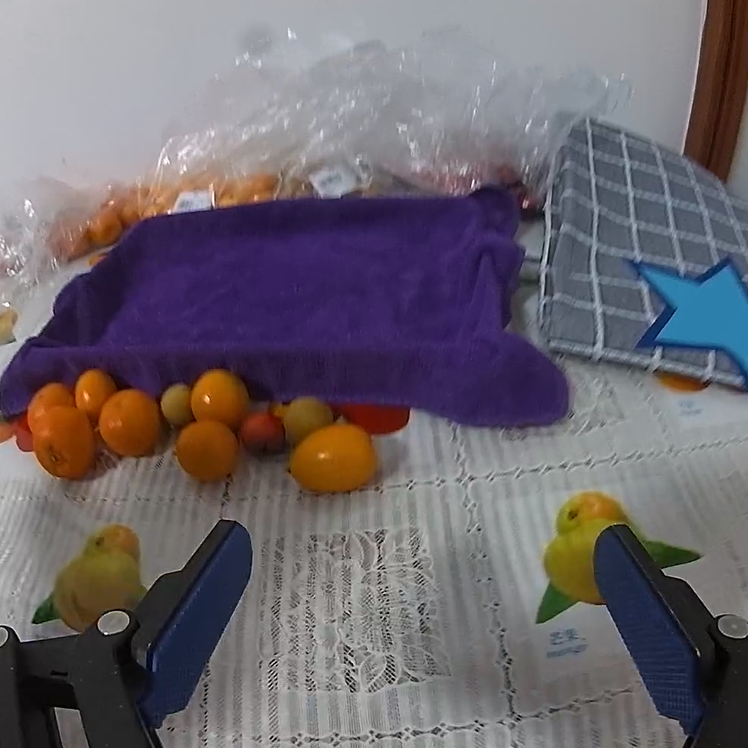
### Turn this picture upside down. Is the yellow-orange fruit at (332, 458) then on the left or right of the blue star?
right

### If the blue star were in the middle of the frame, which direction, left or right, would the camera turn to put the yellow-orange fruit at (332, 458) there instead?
left

